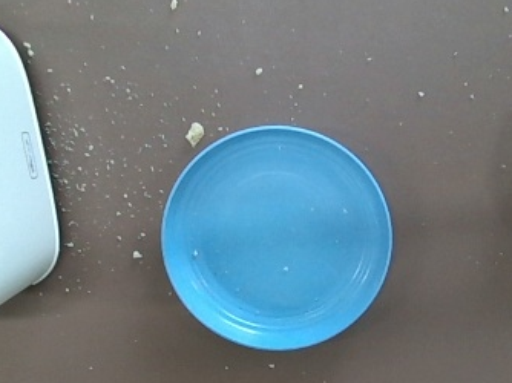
* **estimated width of the blue plate at (278, 222):** 19.7 centimeters.
* **the blue plate at (278, 222) camera distance:** 52.5 centimeters.
